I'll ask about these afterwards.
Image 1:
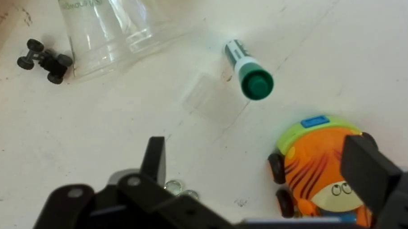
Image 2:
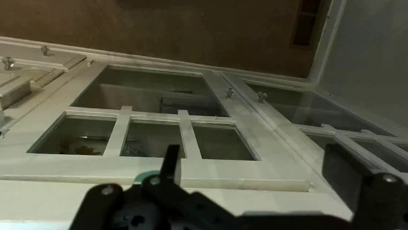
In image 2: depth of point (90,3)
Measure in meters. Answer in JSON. {"value_m": 1.075}
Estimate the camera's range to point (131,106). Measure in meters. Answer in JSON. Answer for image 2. {"value_m": 0.638}
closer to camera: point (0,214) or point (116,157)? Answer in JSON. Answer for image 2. {"value": "point (0,214)"}
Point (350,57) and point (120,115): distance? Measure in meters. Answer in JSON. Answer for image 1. {"value_m": 0.218}
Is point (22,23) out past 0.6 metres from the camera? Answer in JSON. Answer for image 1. {"value": false}
